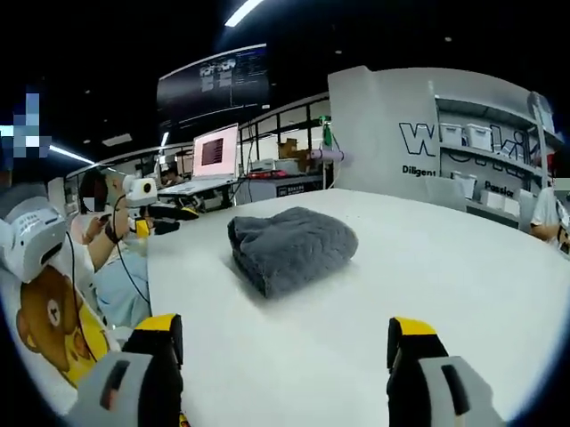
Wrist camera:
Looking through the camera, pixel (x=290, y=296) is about 0.249 m away.
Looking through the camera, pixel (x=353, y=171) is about 2.595 m away.
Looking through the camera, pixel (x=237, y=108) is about 0.637 m away.
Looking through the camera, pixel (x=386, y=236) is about 0.428 m away.
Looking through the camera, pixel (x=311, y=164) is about 2.757 m away.
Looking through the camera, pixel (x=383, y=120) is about 2.037 m away.
